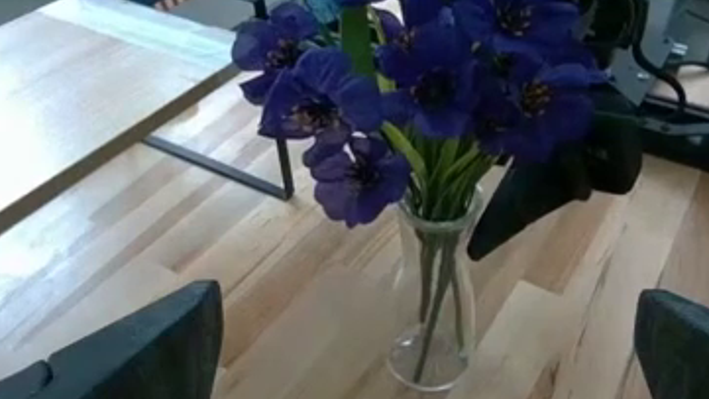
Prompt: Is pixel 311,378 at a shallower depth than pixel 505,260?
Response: Yep

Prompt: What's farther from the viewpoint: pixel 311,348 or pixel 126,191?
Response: Pixel 126,191

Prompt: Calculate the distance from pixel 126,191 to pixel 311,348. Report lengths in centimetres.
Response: 24.8 cm

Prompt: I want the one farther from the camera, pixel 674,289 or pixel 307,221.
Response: Pixel 307,221

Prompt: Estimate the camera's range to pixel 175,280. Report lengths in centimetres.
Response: 49.0 cm

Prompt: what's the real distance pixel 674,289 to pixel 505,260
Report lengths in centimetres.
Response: 12.5 cm

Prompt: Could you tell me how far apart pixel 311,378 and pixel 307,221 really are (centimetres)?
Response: 15.3 cm

